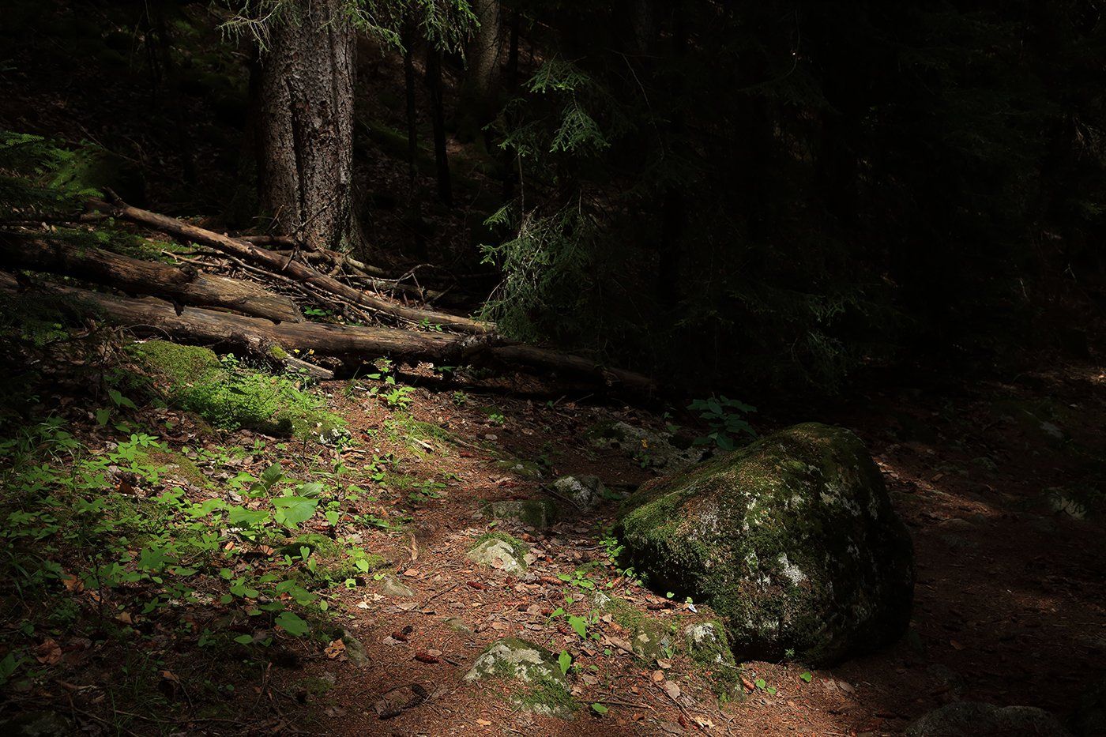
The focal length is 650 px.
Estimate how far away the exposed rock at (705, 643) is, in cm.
403.5
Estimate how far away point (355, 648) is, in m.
3.51
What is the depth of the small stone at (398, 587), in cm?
413.3
